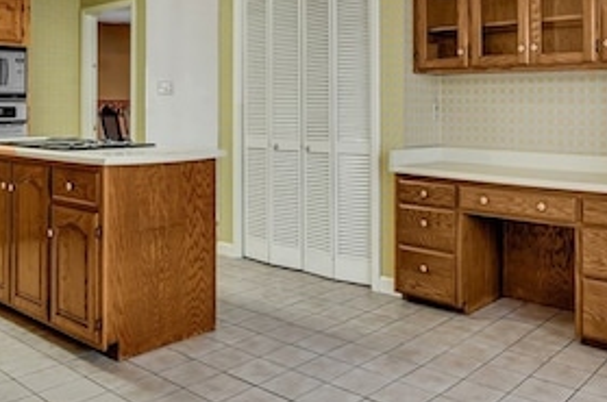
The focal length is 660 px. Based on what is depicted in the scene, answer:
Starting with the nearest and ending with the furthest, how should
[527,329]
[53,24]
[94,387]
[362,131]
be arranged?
[94,387], [527,329], [362,131], [53,24]

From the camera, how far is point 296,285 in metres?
4.42

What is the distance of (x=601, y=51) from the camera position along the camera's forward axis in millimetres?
3147

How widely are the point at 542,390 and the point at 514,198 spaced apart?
0.97 m

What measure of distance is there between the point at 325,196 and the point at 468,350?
1.60m

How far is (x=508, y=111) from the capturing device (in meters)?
3.91

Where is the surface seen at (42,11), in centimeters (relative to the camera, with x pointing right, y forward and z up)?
(-255, 640, 187)

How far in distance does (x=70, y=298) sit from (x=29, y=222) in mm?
531

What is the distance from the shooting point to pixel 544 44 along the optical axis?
3.41m

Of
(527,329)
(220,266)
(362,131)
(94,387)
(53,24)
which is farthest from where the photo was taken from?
(53,24)

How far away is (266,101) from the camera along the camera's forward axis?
479 cm

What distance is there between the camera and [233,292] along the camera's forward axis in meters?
4.29

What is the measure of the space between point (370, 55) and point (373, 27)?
18cm

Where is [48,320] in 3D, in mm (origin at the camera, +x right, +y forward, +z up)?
(-1268, 3524, -576)

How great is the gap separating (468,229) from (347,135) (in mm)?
1079

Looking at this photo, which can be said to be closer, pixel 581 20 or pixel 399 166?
pixel 581 20

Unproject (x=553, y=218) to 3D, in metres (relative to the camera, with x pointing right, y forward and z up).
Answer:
(1.24, 3.22, -0.08)

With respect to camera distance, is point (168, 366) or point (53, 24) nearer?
point (168, 366)

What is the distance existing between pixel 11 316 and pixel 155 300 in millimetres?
1101

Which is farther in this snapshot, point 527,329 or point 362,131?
point 362,131

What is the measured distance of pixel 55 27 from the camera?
6521 millimetres

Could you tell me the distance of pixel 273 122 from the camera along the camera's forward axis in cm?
477

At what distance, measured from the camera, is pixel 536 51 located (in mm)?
3372
